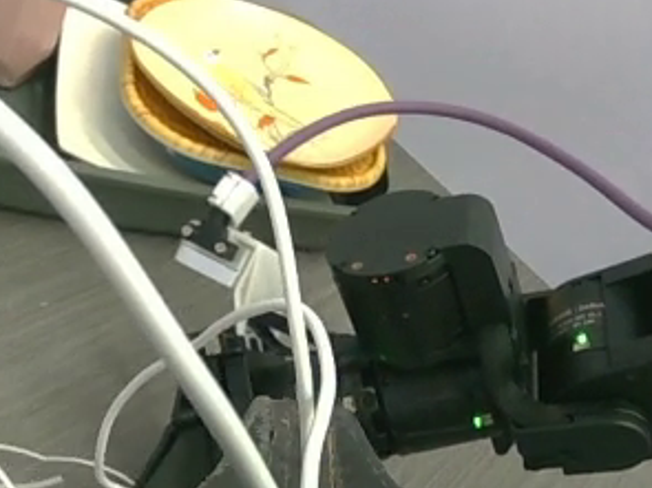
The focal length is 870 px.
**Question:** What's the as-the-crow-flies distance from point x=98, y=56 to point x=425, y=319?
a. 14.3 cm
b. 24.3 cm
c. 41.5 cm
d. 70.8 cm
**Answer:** c. 41.5 cm

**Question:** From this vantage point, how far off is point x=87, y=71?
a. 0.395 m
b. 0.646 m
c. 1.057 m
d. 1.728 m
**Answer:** b. 0.646 m

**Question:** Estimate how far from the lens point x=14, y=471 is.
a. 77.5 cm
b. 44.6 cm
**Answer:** b. 44.6 cm

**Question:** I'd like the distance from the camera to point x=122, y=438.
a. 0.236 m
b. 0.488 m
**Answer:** b. 0.488 m

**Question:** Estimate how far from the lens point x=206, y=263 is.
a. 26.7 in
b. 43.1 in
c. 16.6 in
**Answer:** c. 16.6 in

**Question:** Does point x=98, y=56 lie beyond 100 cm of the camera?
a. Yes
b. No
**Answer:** b. No

